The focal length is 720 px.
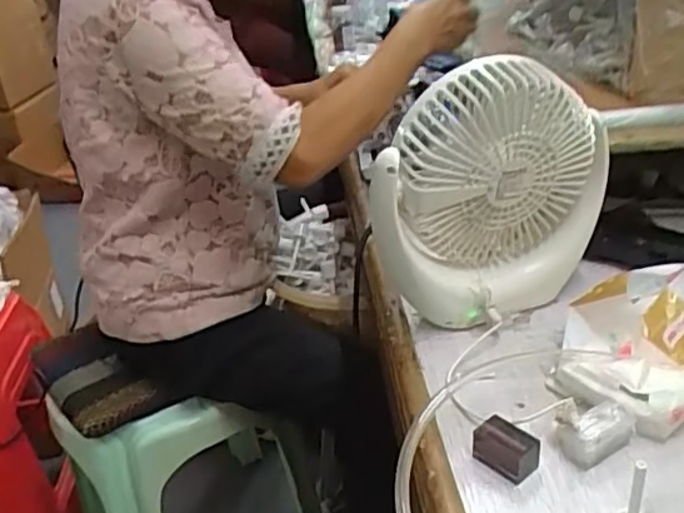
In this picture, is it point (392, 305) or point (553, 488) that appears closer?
point (553, 488)

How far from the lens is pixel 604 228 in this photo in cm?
69.8

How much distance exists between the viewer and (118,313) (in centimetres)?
94.2

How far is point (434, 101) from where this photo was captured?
1.802 feet

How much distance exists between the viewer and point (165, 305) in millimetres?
912

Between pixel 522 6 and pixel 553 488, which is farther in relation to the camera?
pixel 522 6

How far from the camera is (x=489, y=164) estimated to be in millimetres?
536

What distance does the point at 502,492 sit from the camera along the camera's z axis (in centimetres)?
45.7

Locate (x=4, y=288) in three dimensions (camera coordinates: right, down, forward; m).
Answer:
(-0.571, 0.054, 1.249)

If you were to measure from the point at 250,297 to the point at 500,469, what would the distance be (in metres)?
0.533

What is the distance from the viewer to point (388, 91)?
77.8cm

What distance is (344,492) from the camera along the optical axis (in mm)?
1336

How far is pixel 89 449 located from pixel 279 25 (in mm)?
1589

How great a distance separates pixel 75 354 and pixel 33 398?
1.556 feet

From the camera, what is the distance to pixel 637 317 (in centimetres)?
51.2

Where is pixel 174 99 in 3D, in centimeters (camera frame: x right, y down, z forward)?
(-17.4, -16.4, 76.0)

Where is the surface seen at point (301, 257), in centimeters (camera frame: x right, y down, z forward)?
(-5.7, 0.1, 103.7)

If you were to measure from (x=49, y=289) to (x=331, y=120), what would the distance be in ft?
3.949

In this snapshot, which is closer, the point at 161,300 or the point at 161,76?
the point at 161,76

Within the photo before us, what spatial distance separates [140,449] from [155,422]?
0.048 m

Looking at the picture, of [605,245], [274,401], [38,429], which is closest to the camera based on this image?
[605,245]

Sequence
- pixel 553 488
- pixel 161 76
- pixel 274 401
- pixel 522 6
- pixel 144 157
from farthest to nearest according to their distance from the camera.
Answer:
pixel 522 6 → pixel 274 401 → pixel 144 157 → pixel 161 76 → pixel 553 488

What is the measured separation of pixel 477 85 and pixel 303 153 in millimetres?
260
